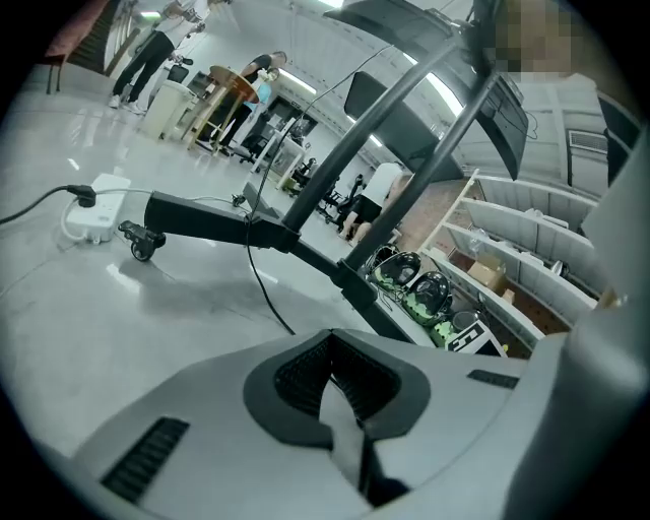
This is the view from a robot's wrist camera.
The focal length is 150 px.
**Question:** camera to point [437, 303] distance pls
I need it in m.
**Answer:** Around 1.024 m.

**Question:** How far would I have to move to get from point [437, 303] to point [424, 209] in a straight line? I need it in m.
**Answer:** Around 2.580 m.

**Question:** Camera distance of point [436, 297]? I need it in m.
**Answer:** Around 1.034 m.

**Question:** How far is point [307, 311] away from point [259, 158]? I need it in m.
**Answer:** Around 2.573 m.

